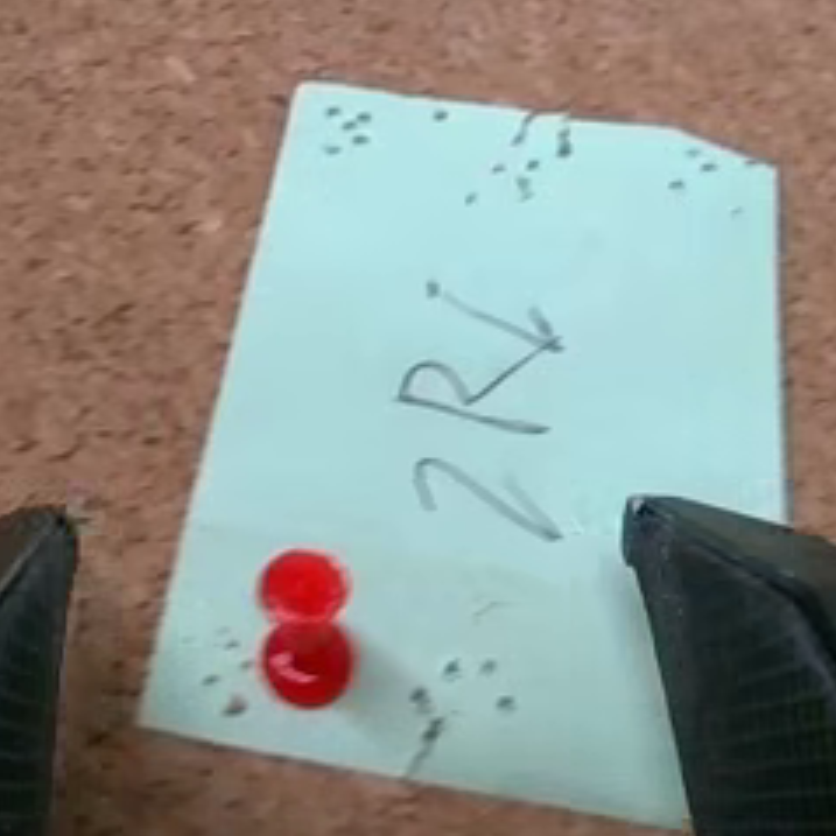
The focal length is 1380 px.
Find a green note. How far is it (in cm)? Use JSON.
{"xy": [519, 438], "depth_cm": 12.4}
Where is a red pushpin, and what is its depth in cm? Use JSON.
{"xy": [306, 666], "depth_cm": 11.0}
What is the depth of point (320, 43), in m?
0.154
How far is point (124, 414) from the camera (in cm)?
12.4
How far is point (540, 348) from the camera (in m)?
0.130
